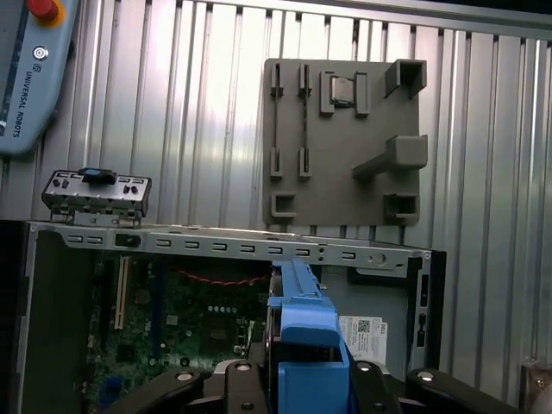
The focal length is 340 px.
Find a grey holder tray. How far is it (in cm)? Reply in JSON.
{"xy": [346, 153], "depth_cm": 44.7}
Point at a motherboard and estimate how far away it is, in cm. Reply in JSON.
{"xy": [166, 314], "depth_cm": 41.8}
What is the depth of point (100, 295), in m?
0.414
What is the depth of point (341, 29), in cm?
46.2
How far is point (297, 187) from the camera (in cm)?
44.0
